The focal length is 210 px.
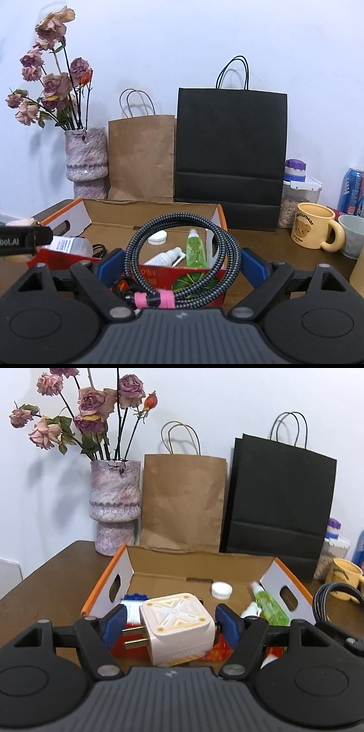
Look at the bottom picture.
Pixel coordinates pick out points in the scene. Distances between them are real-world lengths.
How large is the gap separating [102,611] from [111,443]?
0.459 m

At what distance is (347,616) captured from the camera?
351 millimetres

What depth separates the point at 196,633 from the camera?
0.382 ft

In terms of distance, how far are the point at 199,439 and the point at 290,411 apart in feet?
0.910

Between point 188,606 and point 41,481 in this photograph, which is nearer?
point 188,606

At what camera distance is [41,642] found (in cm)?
6.6

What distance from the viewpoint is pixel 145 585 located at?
41.2cm

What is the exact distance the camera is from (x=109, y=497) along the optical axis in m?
0.447

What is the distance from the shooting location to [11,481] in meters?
0.574

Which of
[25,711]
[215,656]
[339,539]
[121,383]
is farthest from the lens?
[339,539]

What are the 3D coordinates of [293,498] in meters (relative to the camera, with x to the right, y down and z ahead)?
(0.252, -0.116, 0.428)

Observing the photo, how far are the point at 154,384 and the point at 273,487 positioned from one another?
409 millimetres

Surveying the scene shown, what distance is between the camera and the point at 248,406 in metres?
0.453

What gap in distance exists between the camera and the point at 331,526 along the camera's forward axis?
1.471ft

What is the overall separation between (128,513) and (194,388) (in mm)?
379

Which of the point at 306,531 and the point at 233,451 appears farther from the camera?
the point at 233,451

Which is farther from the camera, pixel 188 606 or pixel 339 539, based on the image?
pixel 339 539

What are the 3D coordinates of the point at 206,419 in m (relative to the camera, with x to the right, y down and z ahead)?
(0.068, -0.336, 0.479)

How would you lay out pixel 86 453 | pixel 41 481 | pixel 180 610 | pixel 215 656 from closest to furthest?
pixel 180 610 < pixel 215 656 < pixel 86 453 < pixel 41 481

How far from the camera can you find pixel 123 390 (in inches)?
11.86

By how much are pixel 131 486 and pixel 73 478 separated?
0.241 metres

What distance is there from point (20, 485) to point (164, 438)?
537mm

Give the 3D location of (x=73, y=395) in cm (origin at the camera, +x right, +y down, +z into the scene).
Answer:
(-32.1, -47.3, 46.3)
